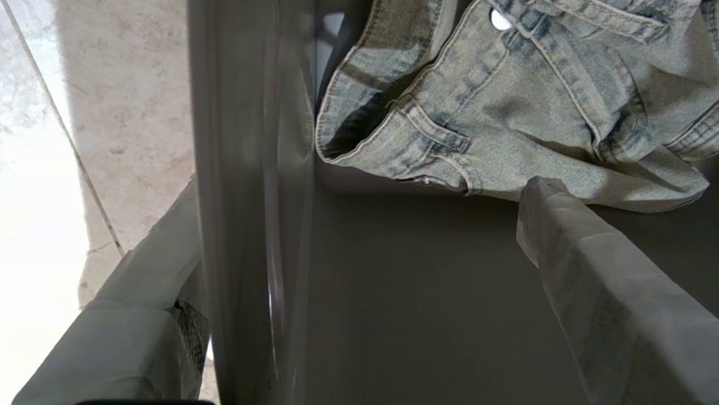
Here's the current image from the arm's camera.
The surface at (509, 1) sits 24.1 centimetres from the camera.
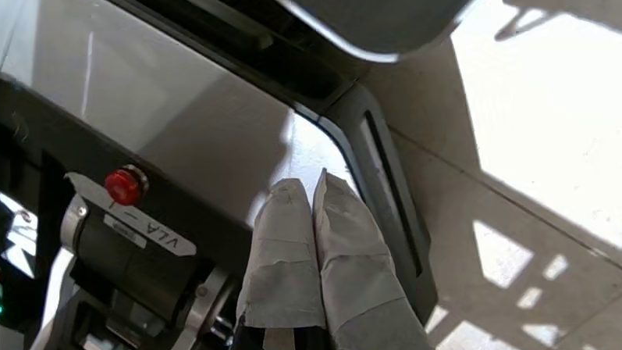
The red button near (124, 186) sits 33.5 centimetres from the camera.
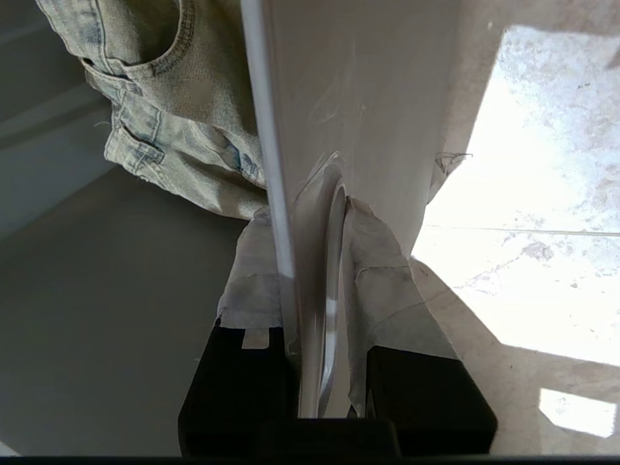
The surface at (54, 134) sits 35.1 centimetres from the camera.
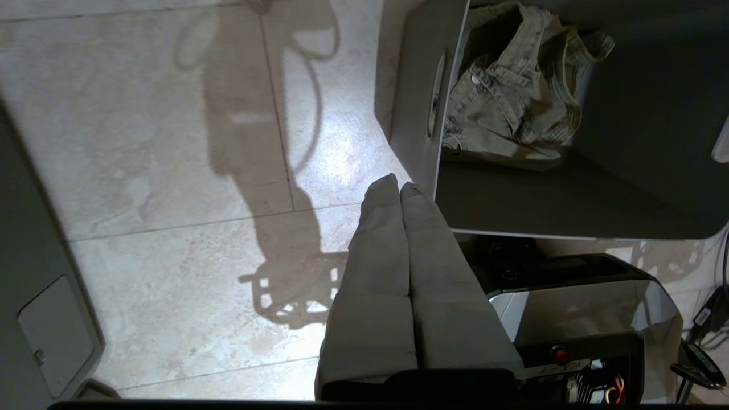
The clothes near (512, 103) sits 57.3 centimetres from the camera.
